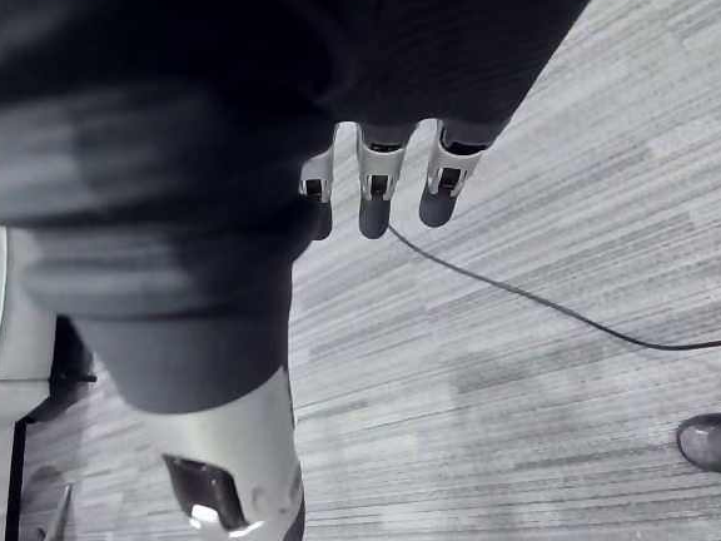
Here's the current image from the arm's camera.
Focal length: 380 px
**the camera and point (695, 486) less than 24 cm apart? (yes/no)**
no

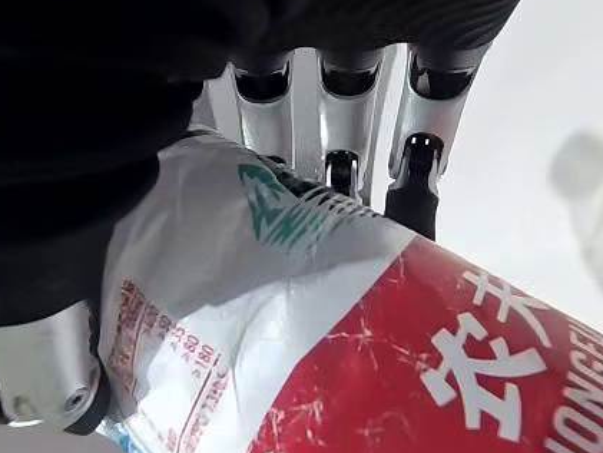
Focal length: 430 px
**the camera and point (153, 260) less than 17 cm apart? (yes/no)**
yes

